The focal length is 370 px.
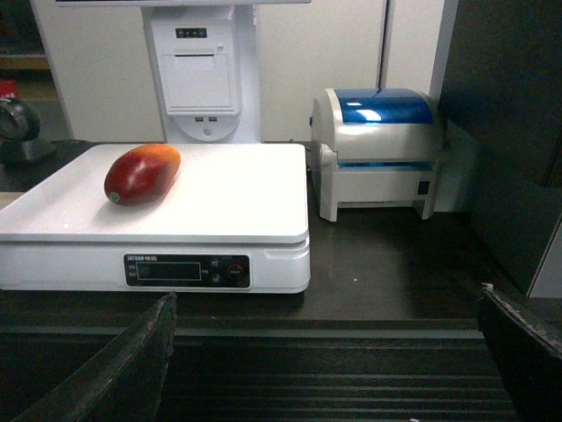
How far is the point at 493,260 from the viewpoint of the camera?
468mm

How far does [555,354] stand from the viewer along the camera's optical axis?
0.072 metres

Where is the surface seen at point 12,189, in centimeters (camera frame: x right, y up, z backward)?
(-49.4, 4.0, -68.4)

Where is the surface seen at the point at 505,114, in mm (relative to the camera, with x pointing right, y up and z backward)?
(213, 91, -345)

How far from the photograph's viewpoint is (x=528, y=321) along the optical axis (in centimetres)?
8.2

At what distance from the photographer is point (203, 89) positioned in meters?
0.614

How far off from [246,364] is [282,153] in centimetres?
31.0

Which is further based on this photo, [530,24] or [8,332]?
[8,332]

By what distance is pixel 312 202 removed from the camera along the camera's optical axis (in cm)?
61.2

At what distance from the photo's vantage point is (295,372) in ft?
1.372

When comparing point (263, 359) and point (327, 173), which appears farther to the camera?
point (327, 173)

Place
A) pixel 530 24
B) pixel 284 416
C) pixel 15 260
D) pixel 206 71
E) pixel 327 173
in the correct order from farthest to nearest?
pixel 206 71 > pixel 327 173 > pixel 284 416 > pixel 15 260 > pixel 530 24

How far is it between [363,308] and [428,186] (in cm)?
23.0

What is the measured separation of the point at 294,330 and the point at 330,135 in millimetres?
268

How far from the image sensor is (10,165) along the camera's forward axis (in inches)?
30.90

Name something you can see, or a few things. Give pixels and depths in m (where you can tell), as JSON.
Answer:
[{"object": "mango", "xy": [142, 173], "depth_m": 0.401}, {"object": "scale", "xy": [263, 191]}]

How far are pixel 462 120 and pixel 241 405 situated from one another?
0.442 meters

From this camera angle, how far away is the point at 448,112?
48.3 cm
